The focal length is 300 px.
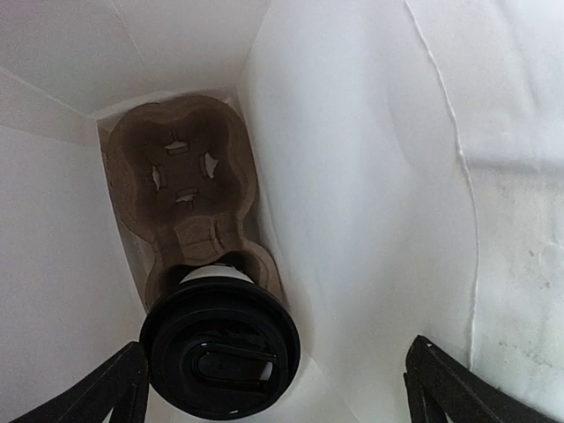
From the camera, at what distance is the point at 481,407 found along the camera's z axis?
0.166 ft

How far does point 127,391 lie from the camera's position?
0.259 ft

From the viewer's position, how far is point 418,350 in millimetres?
87

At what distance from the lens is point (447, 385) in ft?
0.218

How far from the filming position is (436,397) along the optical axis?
7.1 cm

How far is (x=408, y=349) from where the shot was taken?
96 mm

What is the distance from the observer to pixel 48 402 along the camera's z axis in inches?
2.02

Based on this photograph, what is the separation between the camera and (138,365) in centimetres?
8.7

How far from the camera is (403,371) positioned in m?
0.099
